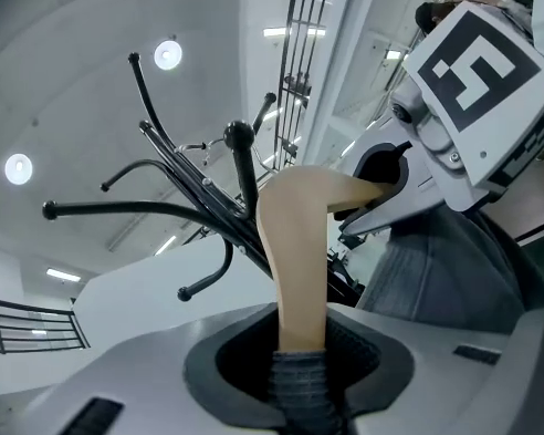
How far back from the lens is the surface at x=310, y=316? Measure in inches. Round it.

3 in

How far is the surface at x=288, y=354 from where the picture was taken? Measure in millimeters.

75 mm

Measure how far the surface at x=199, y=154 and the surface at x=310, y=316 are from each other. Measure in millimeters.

5877 mm

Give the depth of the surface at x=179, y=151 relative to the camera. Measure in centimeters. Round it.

26 cm

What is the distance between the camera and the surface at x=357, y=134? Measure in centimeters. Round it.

280 cm

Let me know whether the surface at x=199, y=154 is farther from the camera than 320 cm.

yes

